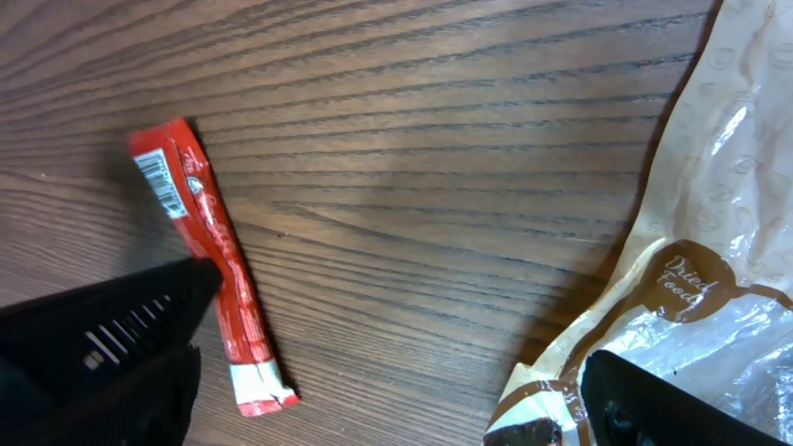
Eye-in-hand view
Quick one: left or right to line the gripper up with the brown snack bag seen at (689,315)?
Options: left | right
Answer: right
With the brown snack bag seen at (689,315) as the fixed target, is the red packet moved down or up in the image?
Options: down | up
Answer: down
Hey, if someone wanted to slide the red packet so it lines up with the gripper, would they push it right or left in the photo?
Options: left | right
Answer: right
